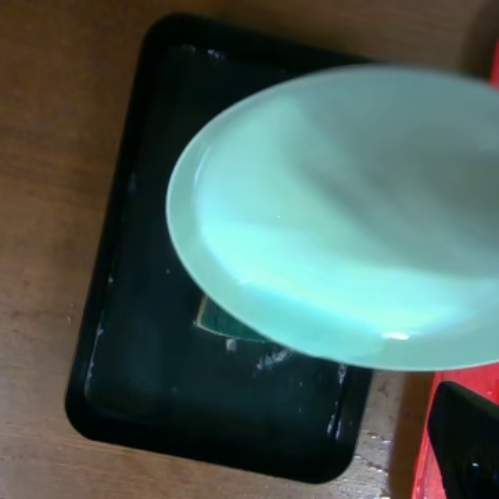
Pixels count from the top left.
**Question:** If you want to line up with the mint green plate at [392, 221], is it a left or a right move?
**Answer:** right

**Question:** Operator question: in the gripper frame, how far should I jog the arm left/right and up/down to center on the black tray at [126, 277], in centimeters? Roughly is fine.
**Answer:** left: 6 centimeters, down: 8 centimeters

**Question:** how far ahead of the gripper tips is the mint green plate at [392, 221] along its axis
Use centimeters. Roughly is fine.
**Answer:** approximately 12 centimeters

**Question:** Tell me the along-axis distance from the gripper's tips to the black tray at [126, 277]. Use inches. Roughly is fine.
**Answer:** approximately 8 inches

